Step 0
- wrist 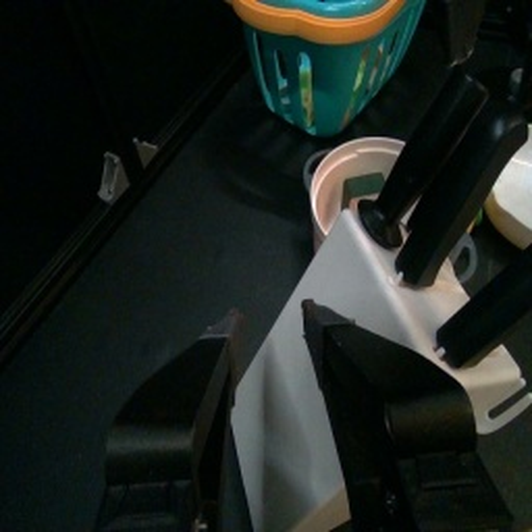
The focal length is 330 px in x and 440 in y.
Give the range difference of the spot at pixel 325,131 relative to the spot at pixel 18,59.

approximately 11.8cm

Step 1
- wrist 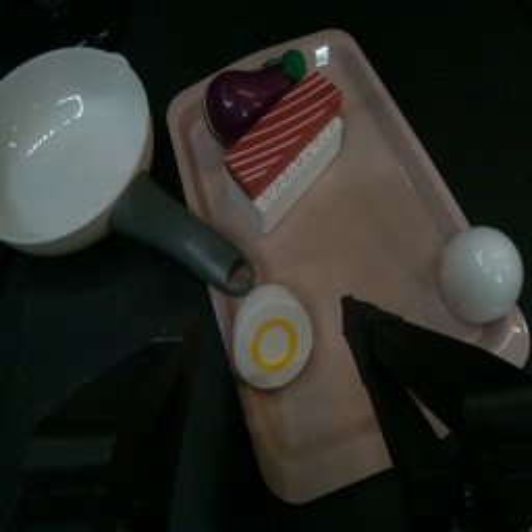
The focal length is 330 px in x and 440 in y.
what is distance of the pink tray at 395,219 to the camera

approximately 19.8cm

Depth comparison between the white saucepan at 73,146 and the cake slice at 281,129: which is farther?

the white saucepan

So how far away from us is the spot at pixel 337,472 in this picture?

approximately 14.7cm

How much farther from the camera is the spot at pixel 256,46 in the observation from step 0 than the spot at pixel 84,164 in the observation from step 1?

12.2cm

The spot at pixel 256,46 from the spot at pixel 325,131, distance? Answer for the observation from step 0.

approximately 10.2cm

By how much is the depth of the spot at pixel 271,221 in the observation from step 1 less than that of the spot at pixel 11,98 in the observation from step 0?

6.2cm

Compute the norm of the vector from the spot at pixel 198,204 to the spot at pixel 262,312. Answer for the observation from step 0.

approximately 12.8cm

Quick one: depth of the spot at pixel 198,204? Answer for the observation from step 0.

approximately 35.3cm

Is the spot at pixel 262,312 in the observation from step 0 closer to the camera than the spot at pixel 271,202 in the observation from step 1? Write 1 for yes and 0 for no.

0

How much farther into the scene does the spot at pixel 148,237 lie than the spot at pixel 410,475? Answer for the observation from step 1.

approximately 7.8cm

